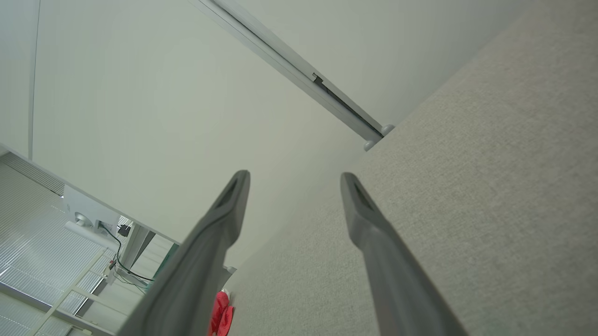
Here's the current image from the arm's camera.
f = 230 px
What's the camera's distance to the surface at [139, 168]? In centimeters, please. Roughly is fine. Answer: 88 cm
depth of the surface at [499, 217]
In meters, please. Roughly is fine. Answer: 0.17 m
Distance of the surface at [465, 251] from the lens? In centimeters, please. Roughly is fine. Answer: 18 cm
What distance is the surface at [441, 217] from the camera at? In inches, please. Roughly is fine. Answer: 8 in
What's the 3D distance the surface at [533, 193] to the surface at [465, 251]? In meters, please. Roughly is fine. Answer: 0.06 m
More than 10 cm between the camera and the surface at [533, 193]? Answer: yes
